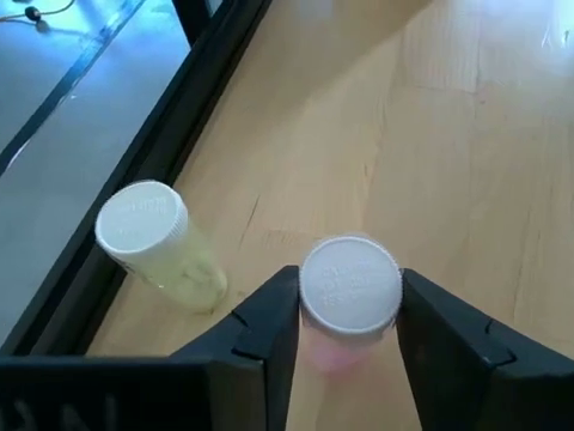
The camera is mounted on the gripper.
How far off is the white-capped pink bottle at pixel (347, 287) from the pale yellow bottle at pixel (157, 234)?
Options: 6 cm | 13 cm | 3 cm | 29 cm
6 cm
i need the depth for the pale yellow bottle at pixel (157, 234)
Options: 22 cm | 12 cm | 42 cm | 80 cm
12 cm
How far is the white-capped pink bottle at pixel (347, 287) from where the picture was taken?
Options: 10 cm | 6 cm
10 cm
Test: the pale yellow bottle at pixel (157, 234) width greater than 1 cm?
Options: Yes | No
Yes
